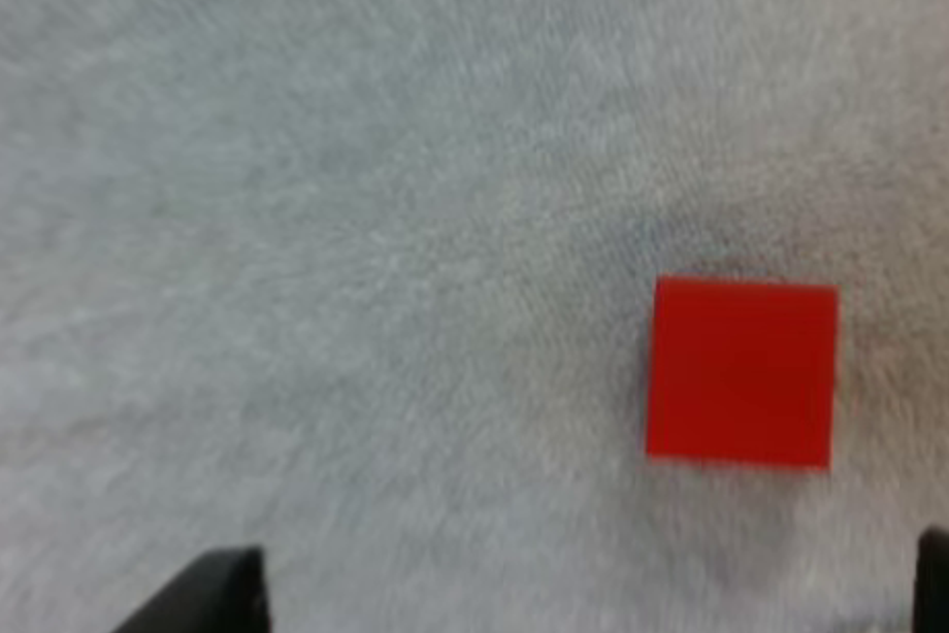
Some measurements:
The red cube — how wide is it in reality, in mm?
Approximately 40 mm
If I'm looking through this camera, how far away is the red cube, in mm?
Approximately 271 mm
